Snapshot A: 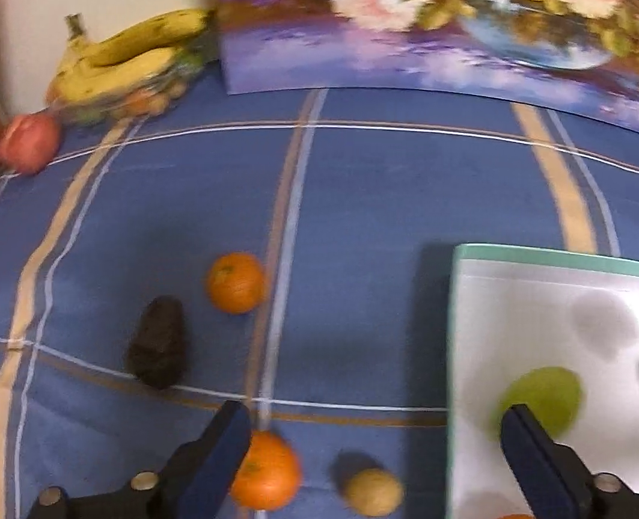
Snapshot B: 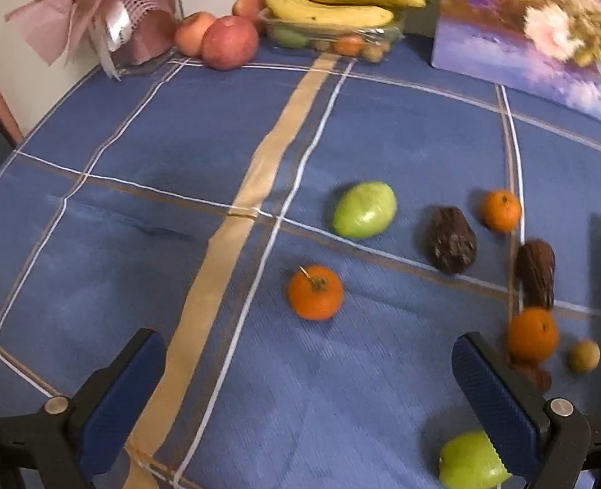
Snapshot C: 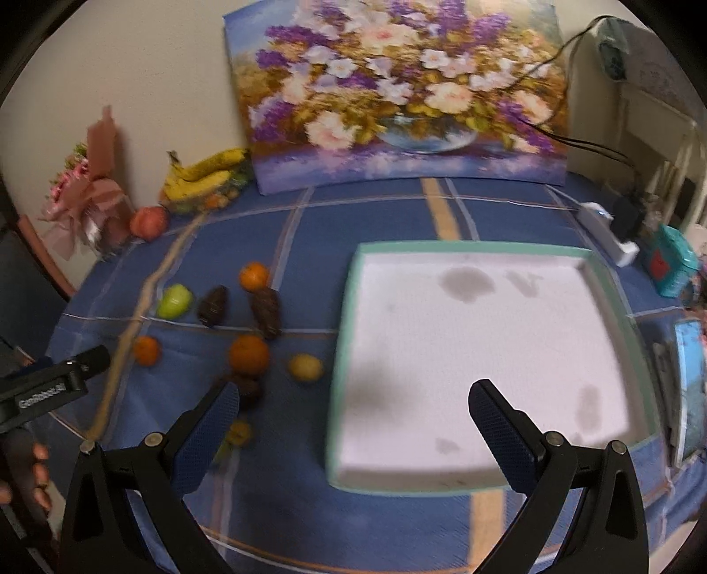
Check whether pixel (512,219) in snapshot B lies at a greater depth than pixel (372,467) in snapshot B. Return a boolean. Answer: True
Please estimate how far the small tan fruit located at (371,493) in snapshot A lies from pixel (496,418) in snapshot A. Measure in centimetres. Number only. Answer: 7.9
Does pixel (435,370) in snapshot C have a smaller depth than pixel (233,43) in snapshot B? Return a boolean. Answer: True
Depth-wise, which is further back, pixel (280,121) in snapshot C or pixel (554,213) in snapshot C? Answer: pixel (280,121) in snapshot C
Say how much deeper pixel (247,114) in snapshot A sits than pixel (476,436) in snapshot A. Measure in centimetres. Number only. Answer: 16.8
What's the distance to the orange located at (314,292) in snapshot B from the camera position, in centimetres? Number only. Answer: 21.3
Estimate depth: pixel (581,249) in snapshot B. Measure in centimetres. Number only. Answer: 23.6
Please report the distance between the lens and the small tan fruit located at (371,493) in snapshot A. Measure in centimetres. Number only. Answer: 14.1
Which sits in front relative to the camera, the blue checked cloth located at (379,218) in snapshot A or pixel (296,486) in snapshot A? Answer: pixel (296,486) in snapshot A
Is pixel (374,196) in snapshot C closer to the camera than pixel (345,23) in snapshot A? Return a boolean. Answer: False
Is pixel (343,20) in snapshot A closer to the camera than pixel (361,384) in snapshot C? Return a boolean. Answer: False
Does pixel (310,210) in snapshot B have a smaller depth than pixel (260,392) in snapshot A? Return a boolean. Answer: False
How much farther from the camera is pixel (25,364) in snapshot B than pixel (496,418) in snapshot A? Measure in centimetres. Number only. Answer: 5.0
